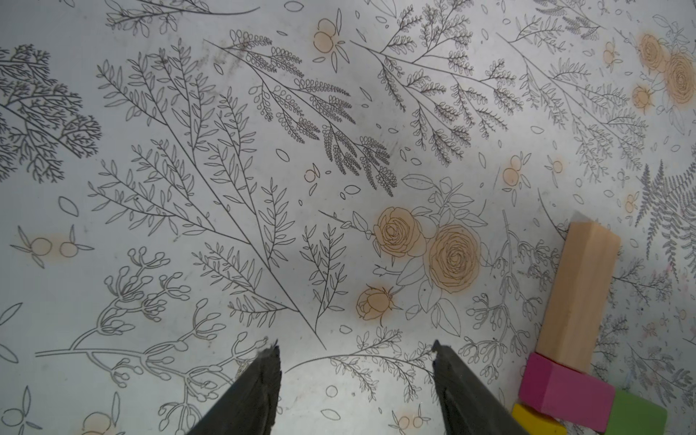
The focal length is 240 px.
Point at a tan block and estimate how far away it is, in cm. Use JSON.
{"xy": [591, 249], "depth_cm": 15.7}
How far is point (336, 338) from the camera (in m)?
0.128
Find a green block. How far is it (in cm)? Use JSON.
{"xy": [636, 417], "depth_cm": 16.7}
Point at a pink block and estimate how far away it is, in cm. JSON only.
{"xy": [564, 393], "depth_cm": 14.9}
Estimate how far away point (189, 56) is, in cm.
11.1
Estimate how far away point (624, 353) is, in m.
0.185
